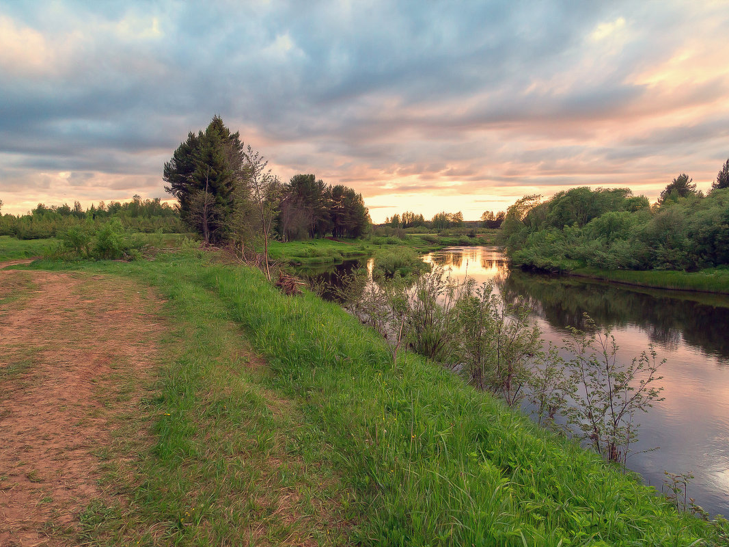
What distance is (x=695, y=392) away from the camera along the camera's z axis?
32.4ft

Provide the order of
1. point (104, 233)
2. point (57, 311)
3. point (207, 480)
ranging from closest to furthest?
point (207, 480), point (57, 311), point (104, 233)

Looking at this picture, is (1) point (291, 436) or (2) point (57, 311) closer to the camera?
(1) point (291, 436)

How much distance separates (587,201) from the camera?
161 ft

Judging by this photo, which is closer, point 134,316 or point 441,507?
point 441,507

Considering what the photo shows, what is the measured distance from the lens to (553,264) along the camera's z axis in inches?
1515

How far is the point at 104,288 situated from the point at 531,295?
83.0 ft

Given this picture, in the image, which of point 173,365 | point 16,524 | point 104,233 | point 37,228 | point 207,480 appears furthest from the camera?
point 37,228

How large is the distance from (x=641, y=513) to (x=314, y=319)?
555cm

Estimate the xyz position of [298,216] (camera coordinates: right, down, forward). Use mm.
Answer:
(-11136, -9646, 58060)

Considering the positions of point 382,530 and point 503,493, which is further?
point 503,493

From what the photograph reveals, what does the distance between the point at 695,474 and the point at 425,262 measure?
1042 inches

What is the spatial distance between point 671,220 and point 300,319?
37.2 meters

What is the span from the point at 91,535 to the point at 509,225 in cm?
6371

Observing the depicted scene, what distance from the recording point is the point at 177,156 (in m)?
31.8

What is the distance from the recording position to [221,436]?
3402mm

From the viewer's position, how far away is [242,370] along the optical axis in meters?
5.14

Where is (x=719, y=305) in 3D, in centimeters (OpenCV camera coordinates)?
(2200, 198, 2145)

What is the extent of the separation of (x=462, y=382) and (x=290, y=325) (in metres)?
3.65

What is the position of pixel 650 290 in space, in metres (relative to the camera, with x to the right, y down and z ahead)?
(22.63, 1.34, 27.40)

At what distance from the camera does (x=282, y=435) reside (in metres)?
3.62

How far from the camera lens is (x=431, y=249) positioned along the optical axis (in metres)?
72.7

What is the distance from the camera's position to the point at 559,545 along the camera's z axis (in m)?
2.30
